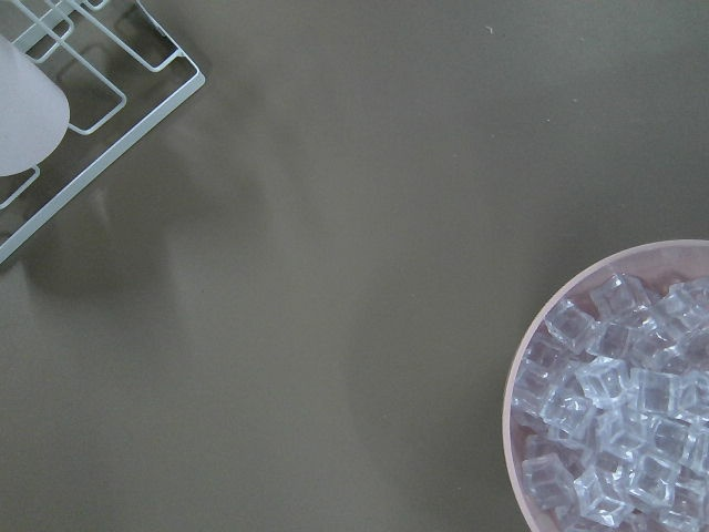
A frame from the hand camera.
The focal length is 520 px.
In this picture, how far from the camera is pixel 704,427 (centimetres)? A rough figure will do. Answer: I'd estimate 29 centimetres.
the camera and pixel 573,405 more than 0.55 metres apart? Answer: No.
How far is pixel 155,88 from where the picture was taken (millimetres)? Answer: It's roughly 400 millimetres from the lens.
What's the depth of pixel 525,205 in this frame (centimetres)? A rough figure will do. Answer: Approximately 37 centimetres.
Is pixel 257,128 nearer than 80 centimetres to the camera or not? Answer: Yes.
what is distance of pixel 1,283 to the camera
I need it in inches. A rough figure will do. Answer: Around 15 inches.
